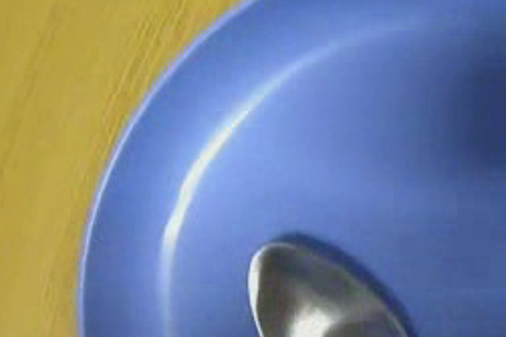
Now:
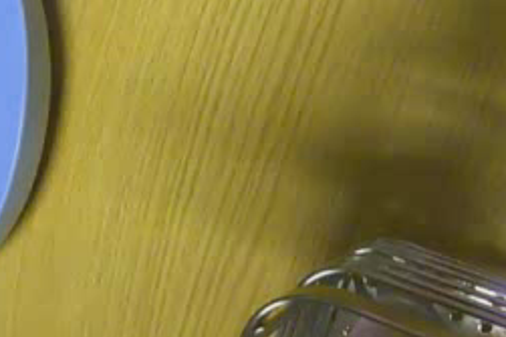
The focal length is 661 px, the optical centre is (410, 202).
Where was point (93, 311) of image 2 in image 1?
out of view
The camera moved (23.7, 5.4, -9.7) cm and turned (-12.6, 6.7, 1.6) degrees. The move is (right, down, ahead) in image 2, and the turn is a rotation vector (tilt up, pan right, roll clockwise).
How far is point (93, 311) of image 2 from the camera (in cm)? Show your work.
Same point in image 1: out of view, so can't triangulate
Depth ≈ 26.9 cm
